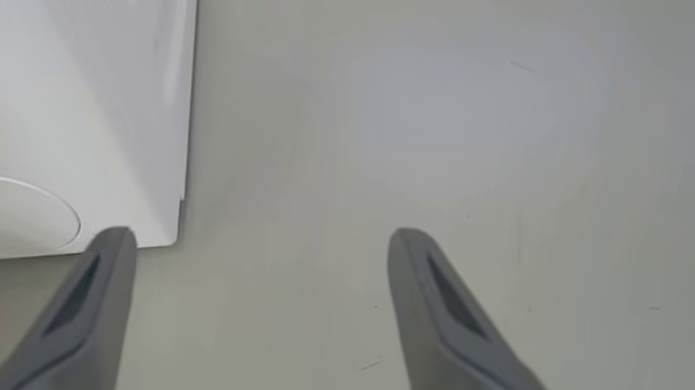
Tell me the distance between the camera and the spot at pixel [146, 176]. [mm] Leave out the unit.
374

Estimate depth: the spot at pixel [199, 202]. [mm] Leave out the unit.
475

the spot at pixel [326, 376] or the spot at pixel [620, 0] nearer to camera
spot at pixel [326, 376]

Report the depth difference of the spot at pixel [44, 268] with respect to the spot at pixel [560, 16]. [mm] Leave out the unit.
-101

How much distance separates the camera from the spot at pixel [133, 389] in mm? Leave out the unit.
405

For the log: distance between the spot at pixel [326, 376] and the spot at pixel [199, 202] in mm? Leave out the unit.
159

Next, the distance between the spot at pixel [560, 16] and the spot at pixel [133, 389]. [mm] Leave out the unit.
442

